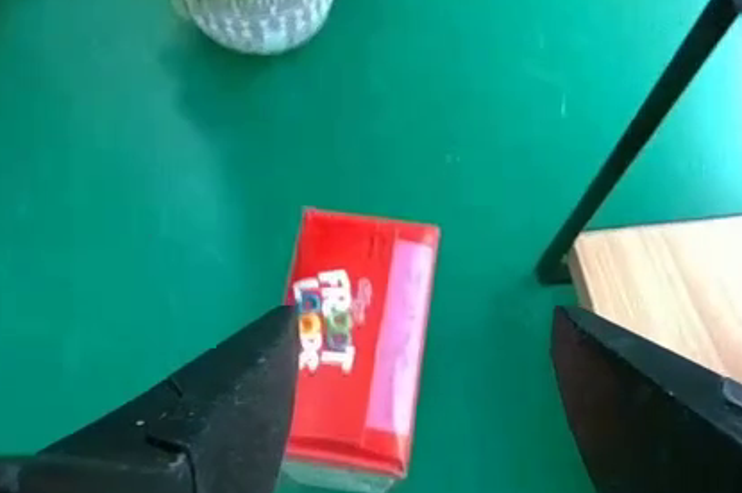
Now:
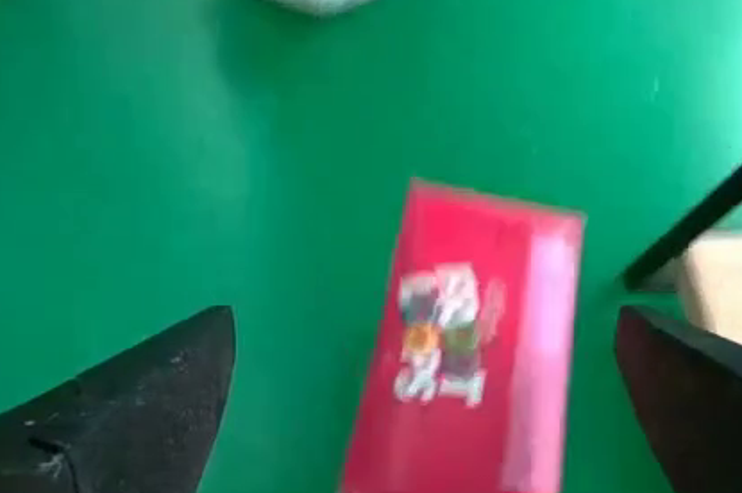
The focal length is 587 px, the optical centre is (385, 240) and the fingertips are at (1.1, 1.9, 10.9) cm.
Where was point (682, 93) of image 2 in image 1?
[588, 110]
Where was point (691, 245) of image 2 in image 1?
[575, 241]
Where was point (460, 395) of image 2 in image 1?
[336, 365]
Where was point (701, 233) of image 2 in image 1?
[582, 230]
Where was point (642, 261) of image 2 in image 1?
[546, 258]
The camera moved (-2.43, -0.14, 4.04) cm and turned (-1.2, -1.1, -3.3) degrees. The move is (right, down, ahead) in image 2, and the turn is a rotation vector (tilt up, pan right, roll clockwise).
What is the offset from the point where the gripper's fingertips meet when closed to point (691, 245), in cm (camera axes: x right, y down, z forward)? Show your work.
Match in image 1: (575, 241)
Lens distortion: small
With the camera's turn undone = (575, 241) rotated by (1.2, 1.1, 3.3) degrees = (588, 240)
Parallax in x = 588 - 691 = -103 px
Pixels from centre = 588 - 385 = 203 px
Depth = (focal length · move right - pixels from centre · move ahead) / parallax = (587 · (-2.43) - 203 · 4.04) / (-103) = (-1426.41 - 820.12) / (-103) = -2246.53 / (-103) = 21.8 cm
Right of the camera = (x - centre x) · depth / focal length = (691 - 385) · 21.8 / 587 = 11.4 cm
Down from the camera = (y - centre y) · depth / focal length = (245 - 240) · 21.8 / 587 = 0.2 cm
From the fingertips = (right, down, depth) - fingertips = (11.4, 0.2, 21.8) - (1.1, 1.9, 10.9) = (10.3, -1.7, 10.9) cm
Would the fingertips close on that exact spot? no
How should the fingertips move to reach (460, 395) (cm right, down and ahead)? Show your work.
Match in image 1: (336, 365)
Lens distortion: small
With the camera's turn undone = (336, 365) rotated by (1.2, 1.1, 3.3) degrees = (341, 349)
Parallax in x = 341 - 460 = -119 px
Pixels from centre = 341 - 385 = -44 px
Depth = (focal length · move right - pixels from centre · move ahead) / parallax = (587 · (-2.43) - (-44) · 4.04) / (-119) = (-1426.41 - (-177.76)) / (-119) = -1248.65 / (-119) = 10.5 cm
Right of the camera = (x - centre x) · depth / focal length = (460 - 385) · 10.5 / 587 = 1.3 cm
Down from the camera = (y - centre y) · depth / focal length = (395 - 240) · 10.5 / 587 = 2.8 cm
From the fingertips = (right, down, depth) - fingertips = (1.3, 2.8, 10.5) - (1.1, 1.9, 10.9) = (0.2, 0.9, -0.4) cm
Would the fingertips close on that exact spot? yes
